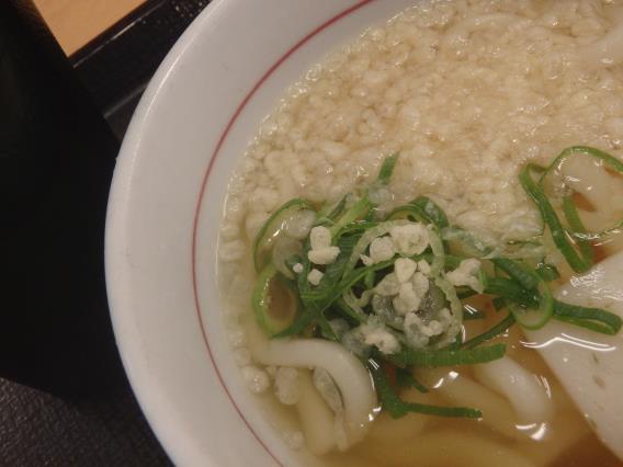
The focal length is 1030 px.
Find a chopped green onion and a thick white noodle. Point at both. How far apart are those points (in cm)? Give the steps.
Chopped green onion: pixel (446, 356), depth ≈ 26.2 cm
Thick white noodle: pixel (331, 364), depth ≈ 26.9 cm
Difference in the image plane ≈ 2.9 cm
Depth difference = 26.9 − 26.2 = 0.7 cm
Straight-line distance = √(difference in the image plane² + depth difference²) = √(2.9² + 0.7²) = 3.0 cm
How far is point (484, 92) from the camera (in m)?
0.302
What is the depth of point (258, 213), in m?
0.297
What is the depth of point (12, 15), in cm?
25.7
